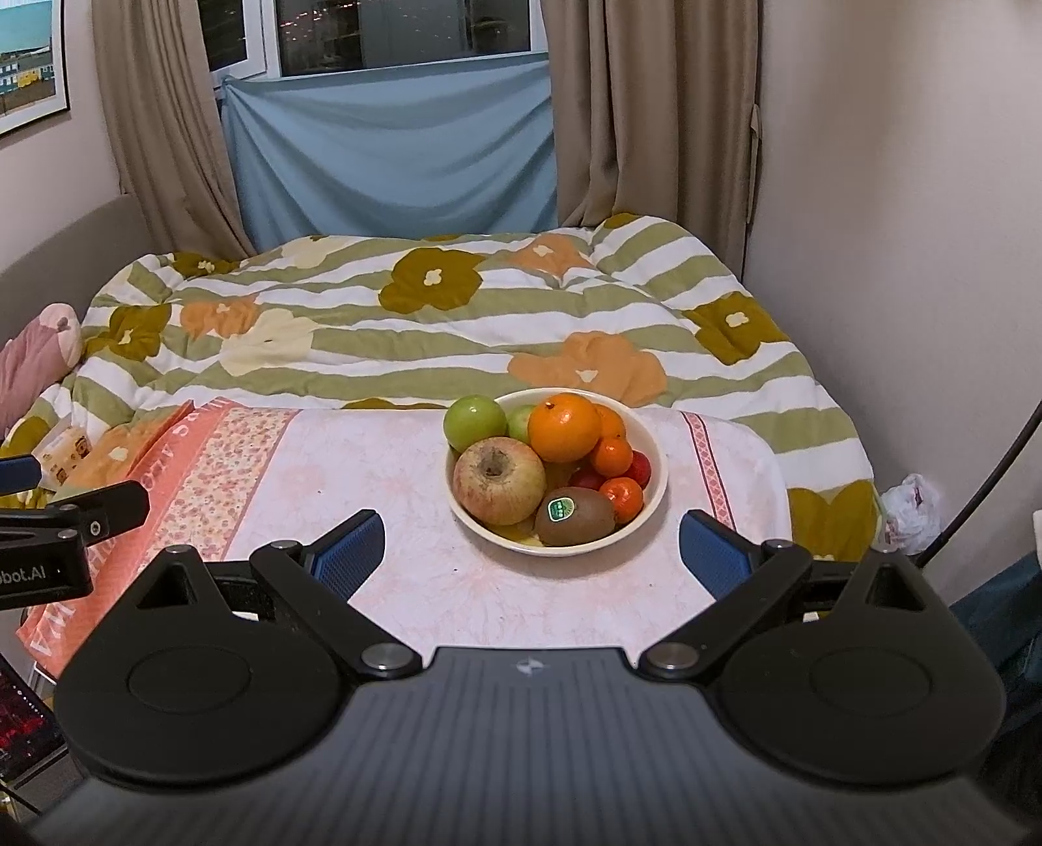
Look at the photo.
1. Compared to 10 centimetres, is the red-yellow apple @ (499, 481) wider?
No.
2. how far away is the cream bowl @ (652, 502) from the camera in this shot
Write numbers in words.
Thirty-eight centimetres.
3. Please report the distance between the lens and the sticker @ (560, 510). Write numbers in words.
Thirty-six centimetres.
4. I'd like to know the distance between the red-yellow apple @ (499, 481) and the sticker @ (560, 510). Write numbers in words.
Five centimetres.
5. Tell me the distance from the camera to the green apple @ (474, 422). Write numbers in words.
Forty-two centimetres.
